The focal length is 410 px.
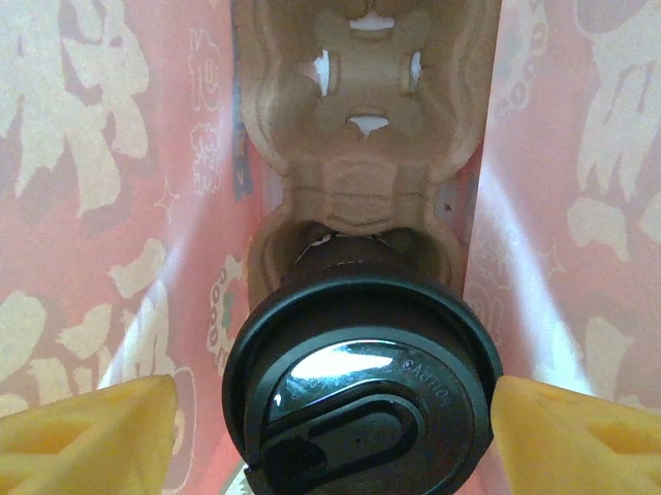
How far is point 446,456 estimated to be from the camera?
0.326 ft

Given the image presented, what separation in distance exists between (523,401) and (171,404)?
7.5 centimetres

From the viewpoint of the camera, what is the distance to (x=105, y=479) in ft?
0.214

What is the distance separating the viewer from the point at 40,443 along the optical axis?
7.0cm

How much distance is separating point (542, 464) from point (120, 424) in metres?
0.075

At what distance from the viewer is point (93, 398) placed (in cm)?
7.7

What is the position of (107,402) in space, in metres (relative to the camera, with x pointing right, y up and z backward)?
(-0.043, -0.030, -0.076)

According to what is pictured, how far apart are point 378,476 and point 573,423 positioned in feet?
0.173

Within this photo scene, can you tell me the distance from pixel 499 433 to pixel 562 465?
0.079 feet

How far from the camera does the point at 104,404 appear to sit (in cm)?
7.5

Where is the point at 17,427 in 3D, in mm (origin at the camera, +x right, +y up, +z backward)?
(-53, -31, -67)

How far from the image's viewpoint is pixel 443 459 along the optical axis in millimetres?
100

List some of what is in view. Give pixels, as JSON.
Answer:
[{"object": "brown cardboard carrier", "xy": [362, 134]}, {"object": "black lid", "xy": [362, 382]}, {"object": "bag", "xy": [114, 186]}]

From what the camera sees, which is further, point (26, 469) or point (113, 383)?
point (113, 383)

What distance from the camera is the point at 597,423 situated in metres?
0.070

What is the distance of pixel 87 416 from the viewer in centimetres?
7.1
